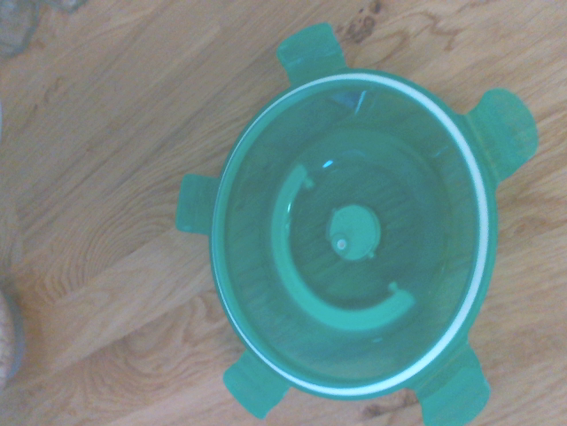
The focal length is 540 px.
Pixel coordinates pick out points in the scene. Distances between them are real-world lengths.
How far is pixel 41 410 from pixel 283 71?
32.7 centimetres

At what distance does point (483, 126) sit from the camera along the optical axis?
0.858 feet

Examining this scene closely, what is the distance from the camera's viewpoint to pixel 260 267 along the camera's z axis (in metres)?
0.308

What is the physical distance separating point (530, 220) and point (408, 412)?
113mm

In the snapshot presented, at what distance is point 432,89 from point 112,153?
0.793 feet

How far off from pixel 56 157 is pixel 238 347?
0.230 meters

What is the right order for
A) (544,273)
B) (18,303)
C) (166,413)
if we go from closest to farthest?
(544,273) → (166,413) → (18,303)

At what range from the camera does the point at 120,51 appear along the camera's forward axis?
409 millimetres

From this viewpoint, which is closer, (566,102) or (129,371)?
(566,102)

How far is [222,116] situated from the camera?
0.354m

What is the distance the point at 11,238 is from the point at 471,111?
0.392m

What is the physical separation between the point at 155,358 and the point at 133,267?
0.217 feet

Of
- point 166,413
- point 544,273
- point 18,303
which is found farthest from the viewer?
point 18,303

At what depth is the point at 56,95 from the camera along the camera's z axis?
447 millimetres

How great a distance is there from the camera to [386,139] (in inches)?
10.94

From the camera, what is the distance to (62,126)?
44.0 cm

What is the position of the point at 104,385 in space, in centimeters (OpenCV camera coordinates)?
(-13.0, 12.5, 39.4)

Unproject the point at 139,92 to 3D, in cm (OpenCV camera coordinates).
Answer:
(-10.6, -8.9, 39.6)

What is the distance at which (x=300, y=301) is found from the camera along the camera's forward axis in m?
0.297

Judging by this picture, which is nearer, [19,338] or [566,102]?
[566,102]

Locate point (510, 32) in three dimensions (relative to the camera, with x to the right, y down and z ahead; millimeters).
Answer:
(111, -89, 264)

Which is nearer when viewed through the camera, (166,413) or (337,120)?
(337,120)

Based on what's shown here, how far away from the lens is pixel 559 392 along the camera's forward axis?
0.792 feet
